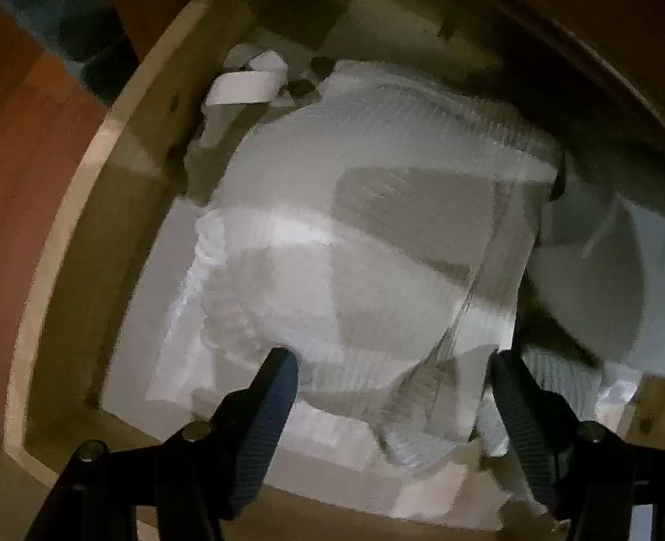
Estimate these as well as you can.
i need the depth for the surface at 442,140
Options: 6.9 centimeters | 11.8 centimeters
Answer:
11.8 centimeters
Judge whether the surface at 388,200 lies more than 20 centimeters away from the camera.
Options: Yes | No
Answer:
No
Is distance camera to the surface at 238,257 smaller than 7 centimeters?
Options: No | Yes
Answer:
No
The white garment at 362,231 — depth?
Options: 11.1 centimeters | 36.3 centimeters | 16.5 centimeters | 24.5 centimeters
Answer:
11.1 centimeters
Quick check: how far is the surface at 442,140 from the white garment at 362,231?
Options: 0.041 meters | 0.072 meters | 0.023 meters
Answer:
0.041 meters
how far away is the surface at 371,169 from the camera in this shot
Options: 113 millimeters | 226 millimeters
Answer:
113 millimeters
